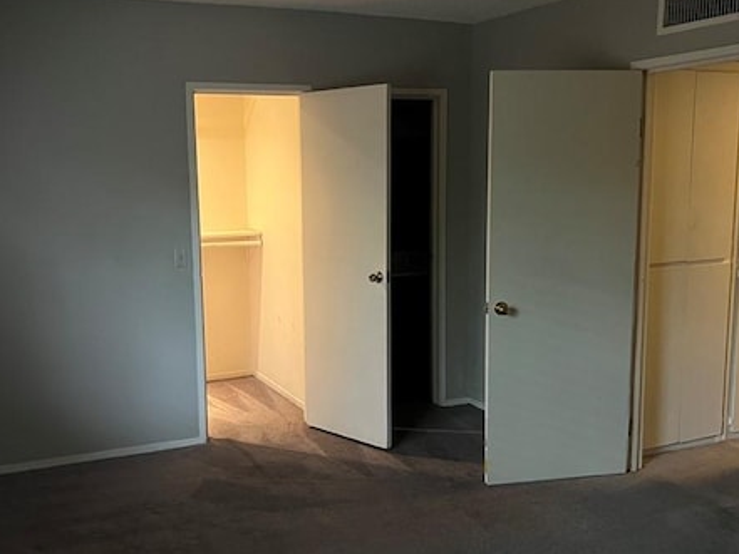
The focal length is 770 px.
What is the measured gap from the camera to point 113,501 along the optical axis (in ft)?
11.6

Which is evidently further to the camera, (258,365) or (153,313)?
(258,365)

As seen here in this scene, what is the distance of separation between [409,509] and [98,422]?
5.73ft

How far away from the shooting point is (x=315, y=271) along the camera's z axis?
4.49 metres

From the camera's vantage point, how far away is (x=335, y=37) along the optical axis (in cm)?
442

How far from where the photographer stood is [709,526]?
134 inches

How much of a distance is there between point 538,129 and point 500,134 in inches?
7.2

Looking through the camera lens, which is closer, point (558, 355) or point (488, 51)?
point (558, 355)

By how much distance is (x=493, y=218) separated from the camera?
3709 millimetres

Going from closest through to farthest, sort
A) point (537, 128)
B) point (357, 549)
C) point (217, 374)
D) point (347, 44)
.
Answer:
1. point (357, 549)
2. point (537, 128)
3. point (347, 44)
4. point (217, 374)

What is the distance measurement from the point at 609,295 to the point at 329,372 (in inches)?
63.8

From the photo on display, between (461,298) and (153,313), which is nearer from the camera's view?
(153,313)

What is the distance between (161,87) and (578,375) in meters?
2.58

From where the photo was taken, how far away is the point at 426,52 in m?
4.70

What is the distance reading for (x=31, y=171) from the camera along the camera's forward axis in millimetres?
3725

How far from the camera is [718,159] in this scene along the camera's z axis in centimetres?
416

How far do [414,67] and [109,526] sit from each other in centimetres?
307

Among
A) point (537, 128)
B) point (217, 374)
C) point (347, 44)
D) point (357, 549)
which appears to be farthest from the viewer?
point (217, 374)

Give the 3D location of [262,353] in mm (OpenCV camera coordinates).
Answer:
(-790, 567, 5620)

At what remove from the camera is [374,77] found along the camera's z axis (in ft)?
15.0

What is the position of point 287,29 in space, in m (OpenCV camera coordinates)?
(-0.46, -1.37, 4.27)

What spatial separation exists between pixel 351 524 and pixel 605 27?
8.87ft

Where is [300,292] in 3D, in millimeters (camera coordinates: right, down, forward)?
(-447, 98, 4969)
